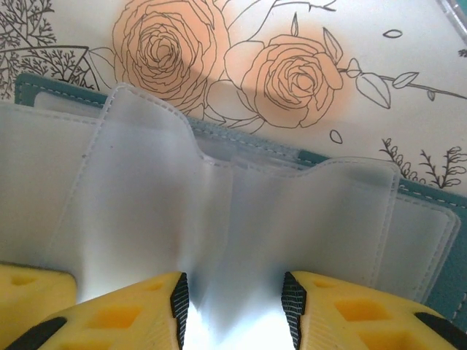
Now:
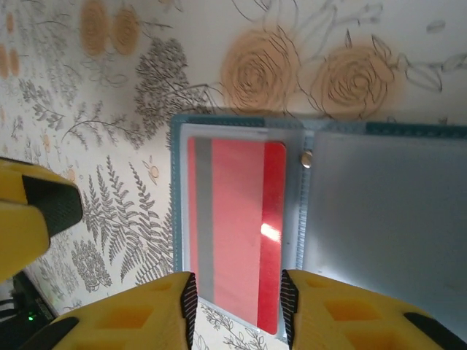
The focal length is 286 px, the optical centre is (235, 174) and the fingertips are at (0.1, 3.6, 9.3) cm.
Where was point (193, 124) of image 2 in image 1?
[59, 97]
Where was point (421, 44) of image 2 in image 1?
[375, 50]
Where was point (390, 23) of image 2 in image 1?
[345, 18]
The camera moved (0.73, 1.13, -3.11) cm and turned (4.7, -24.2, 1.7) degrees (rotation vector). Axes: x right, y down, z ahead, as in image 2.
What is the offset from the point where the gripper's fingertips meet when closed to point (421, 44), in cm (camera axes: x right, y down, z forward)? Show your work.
Match in image 1: (375, 50)
Lens distortion: small
Corrected for the turn = (375, 50) rotated by (-4.7, 24.2, -1.7) degrees = (561, 28)
Shift in x = 561 - 421 = 140 px
Pixels from centre = 561 - 235 = 326 px
Depth = (focal length · move right - pixels from centre · move ahead) / shift = (286 · 0.73 - 326 · (-3.11)) / 140 = (208.78 - (-1013.86)) / 140 = 1222.64 / 140 = 8.7 cm
Right of the camera = (x - centre x) · depth / focal length = (421 - 235) · 8.7 / 286 = 5.7 cm
Down from the camera = (y - centre y) · depth / focal length = (44 - 174) · 8.7 / 286 = -4.0 cm
From the fingertips = (right, down, depth) - fingertips = (5.7, -4.0, 8.7) - (0.1, 3.6, 9.3) = (5.6, -7.6, -0.6) cm
Would the fingertips close on that exact spot? no
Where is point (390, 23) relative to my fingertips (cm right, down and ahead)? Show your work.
Match in image 1: (345, 18)
Lens distortion: small
Corrected for the turn = (345, 18) rotated by (-4.7, 24.2, -1.7) degrees = (505, -1)
Shift in x = 505 - 390 = 115 px
Pixels from centre = 505 - 235 = 270 px
Depth = (focal length · move right - pixels from centre · move ahead) / shift = (286 · 0.73 - 270 · (-3.11)) / 115 = (208.78 - (-839.7)) / 115 = 1048.48 / 115 = 9.1 cm
Right of the camera = (x - centre x) · depth / focal length = (390 - 235) · 9.1 / 286 = 4.9 cm
Down from the camera = (y - centre y) · depth / focal length = (23 - 174) · 9.1 / 286 = -4.8 cm
From the fingertips = (right, down, depth) - fingertips = (4.9, -4.8, 9.1) - (0.1, 3.6, 9.3) = (4.8, -8.4, -0.2) cm
Would the fingertips close on that exact spot? no
